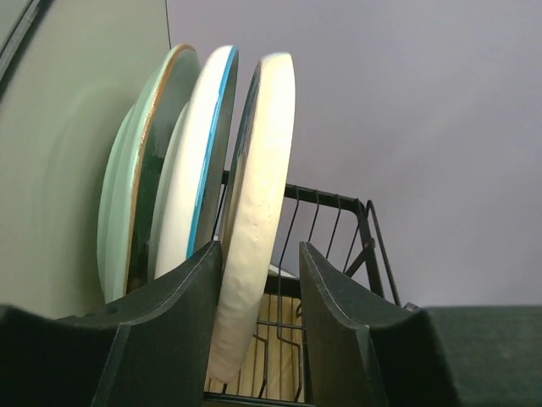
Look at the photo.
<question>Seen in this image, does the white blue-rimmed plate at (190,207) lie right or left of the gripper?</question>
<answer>Left.</answer>
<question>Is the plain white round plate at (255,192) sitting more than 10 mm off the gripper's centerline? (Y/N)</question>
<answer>Y.</answer>
